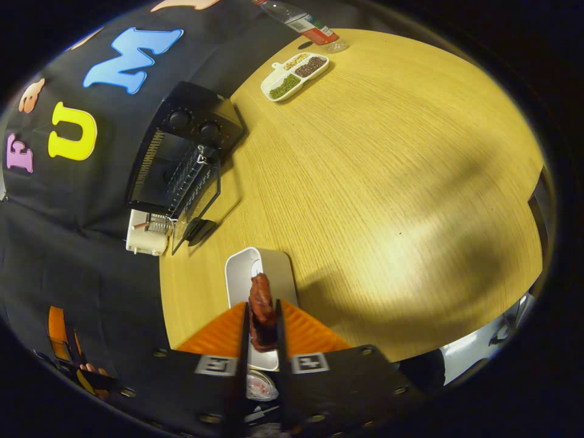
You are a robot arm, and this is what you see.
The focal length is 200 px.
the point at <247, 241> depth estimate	11 in
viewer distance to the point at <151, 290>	38 in
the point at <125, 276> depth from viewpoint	34 in
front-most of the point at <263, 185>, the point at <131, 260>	the point at <263, 185>
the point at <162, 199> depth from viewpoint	18 in
